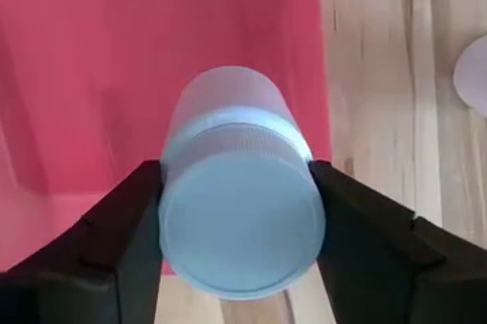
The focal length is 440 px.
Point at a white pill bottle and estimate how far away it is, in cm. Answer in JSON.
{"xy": [236, 151], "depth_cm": 8.6}
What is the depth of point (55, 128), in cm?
25.3
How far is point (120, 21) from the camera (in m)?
0.233
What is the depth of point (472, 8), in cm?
21.2
